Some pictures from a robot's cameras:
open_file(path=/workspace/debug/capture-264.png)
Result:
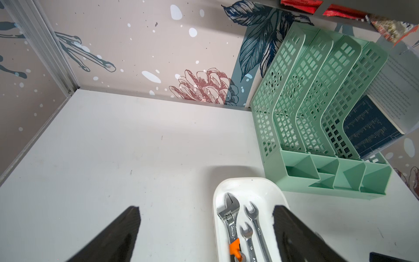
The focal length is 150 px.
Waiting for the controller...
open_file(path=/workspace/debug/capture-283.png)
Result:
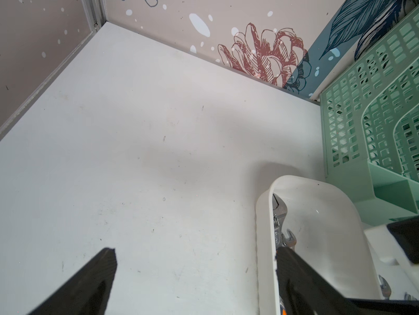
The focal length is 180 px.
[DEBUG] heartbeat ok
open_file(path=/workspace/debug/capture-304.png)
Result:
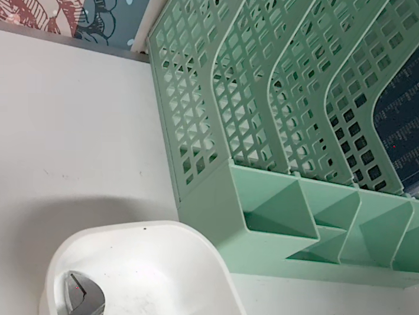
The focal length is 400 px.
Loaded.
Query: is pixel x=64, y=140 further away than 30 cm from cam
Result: yes
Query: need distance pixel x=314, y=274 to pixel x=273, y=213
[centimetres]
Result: 9.6
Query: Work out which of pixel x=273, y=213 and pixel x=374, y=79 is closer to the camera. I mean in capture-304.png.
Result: pixel x=273, y=213
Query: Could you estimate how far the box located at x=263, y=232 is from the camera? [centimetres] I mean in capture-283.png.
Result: 28.4
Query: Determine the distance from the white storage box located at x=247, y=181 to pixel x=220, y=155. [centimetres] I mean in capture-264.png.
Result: 11.4
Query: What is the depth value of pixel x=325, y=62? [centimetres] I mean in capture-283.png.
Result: 48.3
